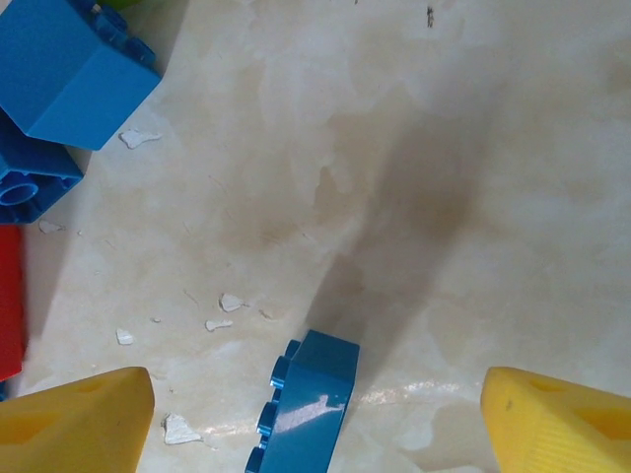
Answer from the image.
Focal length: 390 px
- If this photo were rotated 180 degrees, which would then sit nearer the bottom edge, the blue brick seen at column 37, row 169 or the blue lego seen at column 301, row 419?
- The blue brick
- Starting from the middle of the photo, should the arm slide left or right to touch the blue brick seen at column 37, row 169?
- Left
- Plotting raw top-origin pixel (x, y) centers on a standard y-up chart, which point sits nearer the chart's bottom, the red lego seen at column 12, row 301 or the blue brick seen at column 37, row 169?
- The blue brick
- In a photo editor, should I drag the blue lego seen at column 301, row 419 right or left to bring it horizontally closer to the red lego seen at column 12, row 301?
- Left
